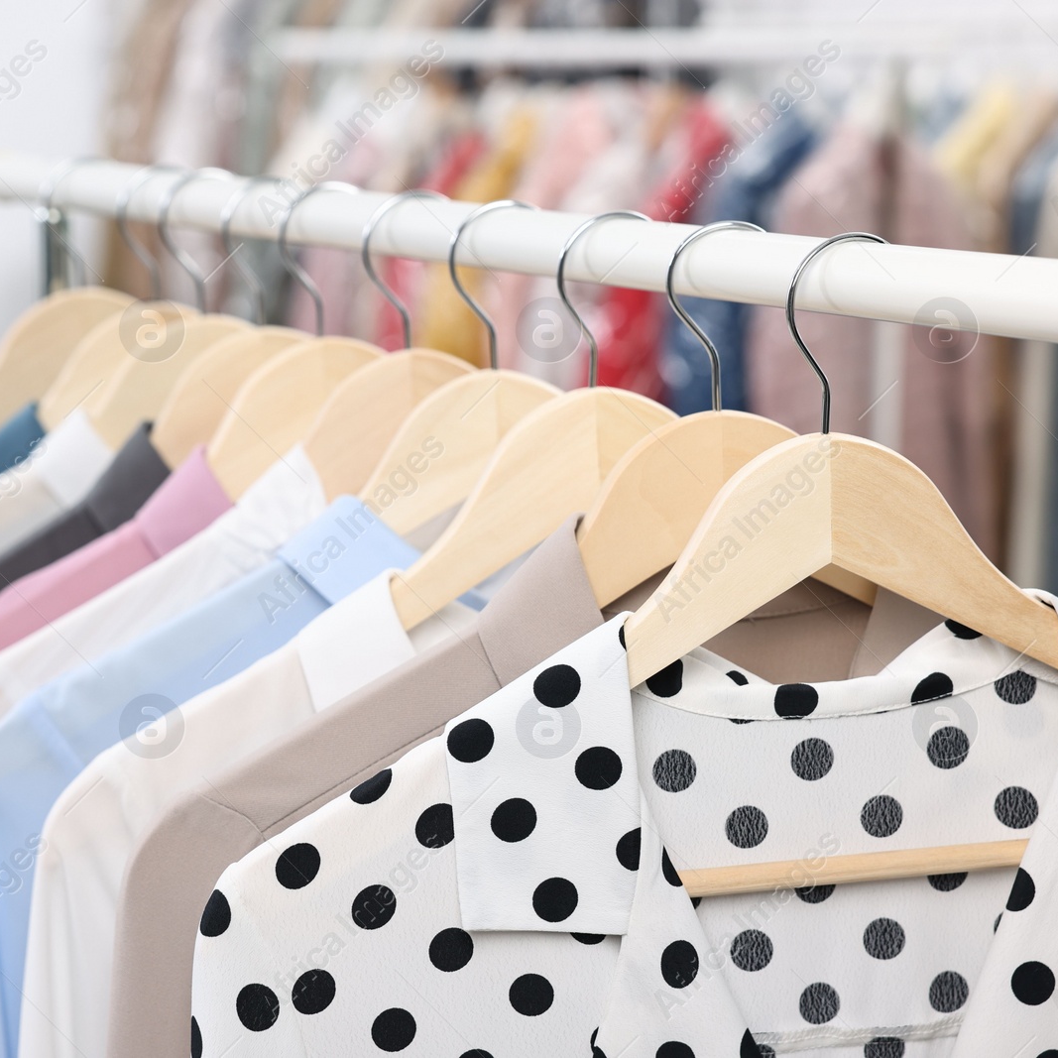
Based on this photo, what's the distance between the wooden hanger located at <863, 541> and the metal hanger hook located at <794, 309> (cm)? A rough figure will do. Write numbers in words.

Nine centimetres

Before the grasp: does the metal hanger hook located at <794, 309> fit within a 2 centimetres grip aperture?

No

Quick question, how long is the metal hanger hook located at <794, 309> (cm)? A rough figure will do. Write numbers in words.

Seven centimetres

